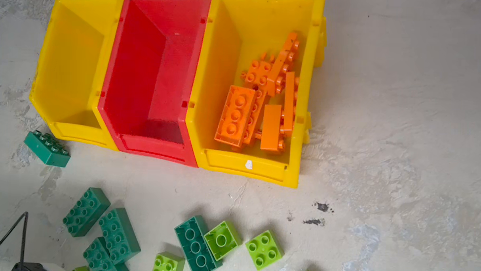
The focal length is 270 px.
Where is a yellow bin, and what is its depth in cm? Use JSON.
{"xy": [253, 17], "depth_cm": 30.4}
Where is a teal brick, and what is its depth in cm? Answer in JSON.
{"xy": [84, 214], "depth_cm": 37.6}
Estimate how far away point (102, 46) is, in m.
0.432
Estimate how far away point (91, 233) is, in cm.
39.4
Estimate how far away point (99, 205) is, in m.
0.373
